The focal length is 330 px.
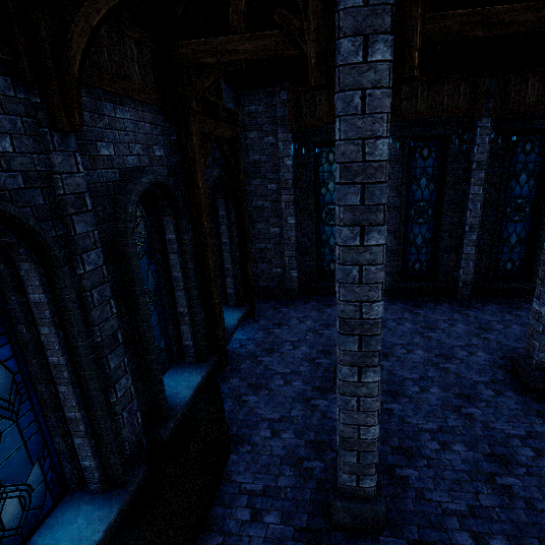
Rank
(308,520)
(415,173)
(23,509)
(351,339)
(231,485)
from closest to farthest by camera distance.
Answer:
(351,339), (23,509), (308,520), (231,485), (415,173)

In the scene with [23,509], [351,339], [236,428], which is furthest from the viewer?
[236,428]

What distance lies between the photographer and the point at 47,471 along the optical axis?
4325 millimetres

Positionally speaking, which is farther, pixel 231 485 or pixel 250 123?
pixel 250 123

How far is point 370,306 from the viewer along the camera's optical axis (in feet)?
11.3

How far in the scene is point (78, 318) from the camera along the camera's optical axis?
3.90m

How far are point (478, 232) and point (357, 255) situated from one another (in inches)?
356

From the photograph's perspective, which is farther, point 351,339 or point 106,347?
point 106,347

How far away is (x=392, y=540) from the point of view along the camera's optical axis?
4.28m

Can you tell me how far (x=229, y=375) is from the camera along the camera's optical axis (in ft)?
26.2

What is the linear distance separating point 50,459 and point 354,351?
409cm

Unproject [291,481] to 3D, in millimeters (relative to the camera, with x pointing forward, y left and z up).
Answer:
(5224, -314, -3324)

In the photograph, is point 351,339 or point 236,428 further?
point 236,428

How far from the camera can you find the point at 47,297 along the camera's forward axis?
3.76 m

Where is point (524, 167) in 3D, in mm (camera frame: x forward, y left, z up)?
(9711, -7925, 3311)

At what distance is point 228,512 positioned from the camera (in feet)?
15.9

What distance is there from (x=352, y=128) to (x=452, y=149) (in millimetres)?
8674

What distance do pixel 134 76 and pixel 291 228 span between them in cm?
686

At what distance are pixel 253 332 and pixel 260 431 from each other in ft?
12.6

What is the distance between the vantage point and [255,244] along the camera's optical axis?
466 inches

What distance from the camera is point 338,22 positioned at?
107 inches

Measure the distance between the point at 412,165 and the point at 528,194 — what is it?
379cm

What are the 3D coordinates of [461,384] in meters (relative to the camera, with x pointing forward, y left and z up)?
(6.96, -4.16, -2.47)
